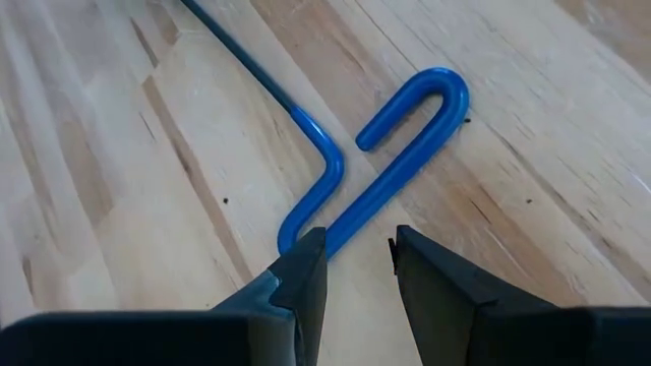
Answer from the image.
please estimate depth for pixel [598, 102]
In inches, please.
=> About 4.2 in
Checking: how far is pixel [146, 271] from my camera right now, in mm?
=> About 193 mm
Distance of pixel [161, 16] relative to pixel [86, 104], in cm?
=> About 8.6 cm
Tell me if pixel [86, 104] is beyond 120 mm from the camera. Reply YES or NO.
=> YES
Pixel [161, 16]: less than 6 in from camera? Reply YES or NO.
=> NO
